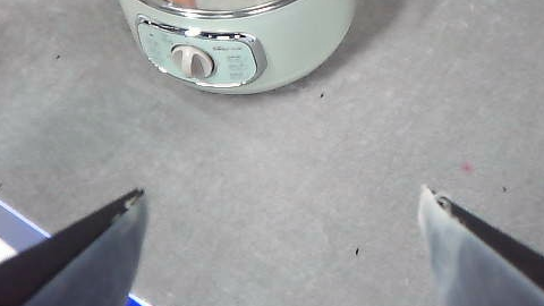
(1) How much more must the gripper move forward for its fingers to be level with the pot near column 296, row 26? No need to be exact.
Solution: Approximately 0.34 m.
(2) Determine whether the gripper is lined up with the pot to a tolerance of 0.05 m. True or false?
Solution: true
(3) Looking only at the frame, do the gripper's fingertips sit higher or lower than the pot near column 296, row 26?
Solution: Lower.
